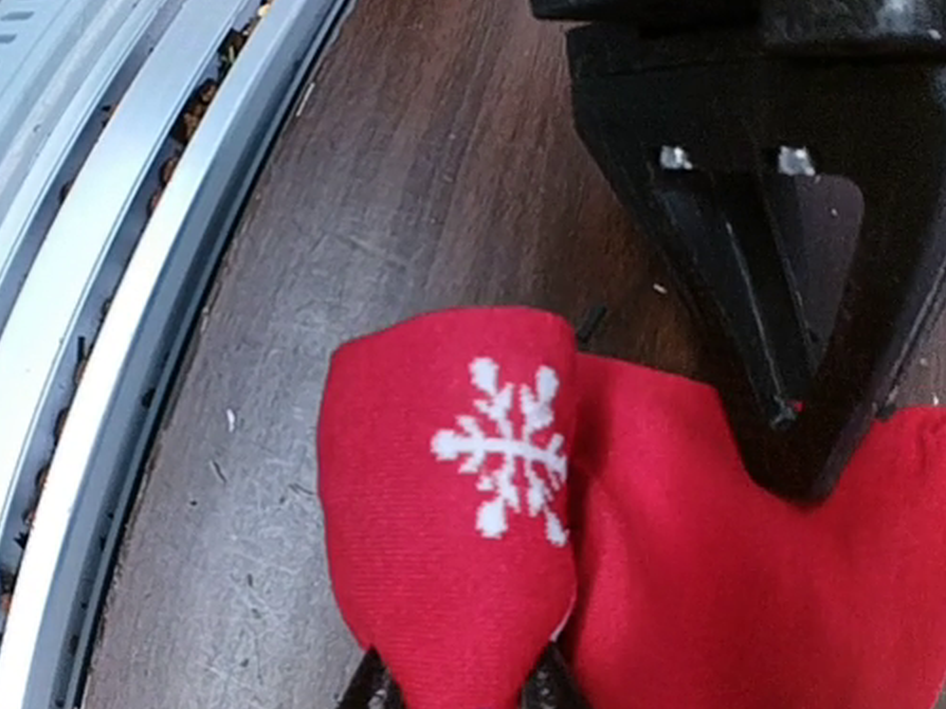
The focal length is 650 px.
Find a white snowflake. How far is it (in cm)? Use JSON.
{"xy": [503, 455], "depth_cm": 8.4}
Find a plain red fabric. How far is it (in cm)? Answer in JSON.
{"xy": [755, 639], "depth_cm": 9.6}
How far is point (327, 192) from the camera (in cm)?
14.5
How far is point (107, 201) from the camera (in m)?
0.146
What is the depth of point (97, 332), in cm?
13.6
